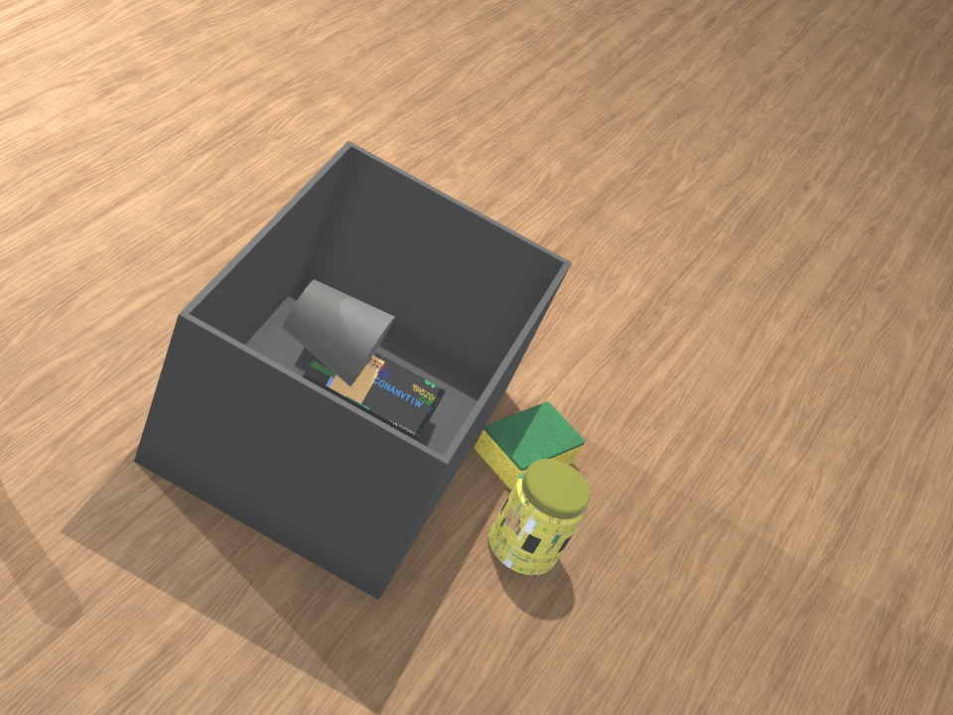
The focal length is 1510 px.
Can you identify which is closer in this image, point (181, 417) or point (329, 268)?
point (181, 417)

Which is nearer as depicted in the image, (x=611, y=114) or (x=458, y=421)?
(x=458, y=421)

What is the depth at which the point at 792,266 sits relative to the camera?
2.348 meters

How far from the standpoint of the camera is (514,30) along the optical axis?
2.576 meters

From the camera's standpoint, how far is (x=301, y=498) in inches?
61.11

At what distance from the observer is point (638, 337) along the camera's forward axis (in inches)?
81.92

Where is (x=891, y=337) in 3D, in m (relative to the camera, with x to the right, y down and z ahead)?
(0.632, -0.031, 2.304)

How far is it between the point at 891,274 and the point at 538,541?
1.045m

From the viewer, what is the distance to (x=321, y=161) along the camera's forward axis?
2.114 meters

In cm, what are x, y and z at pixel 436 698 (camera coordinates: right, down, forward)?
(-4.1, 34.5, 153.0)

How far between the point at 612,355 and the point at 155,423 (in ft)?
2.287

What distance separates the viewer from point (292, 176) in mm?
2067

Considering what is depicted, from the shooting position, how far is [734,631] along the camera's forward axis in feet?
5.722

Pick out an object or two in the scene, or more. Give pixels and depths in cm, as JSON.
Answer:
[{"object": "sponge", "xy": [527, 441], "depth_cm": 179.0}, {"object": "cup", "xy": [338, 329], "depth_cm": 161.9}]

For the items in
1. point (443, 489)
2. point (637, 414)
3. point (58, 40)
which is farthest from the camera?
point (58, 40)

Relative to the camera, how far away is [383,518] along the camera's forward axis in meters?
1.526

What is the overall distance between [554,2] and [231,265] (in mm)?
1326

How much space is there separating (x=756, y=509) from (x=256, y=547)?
66.7 centimetres
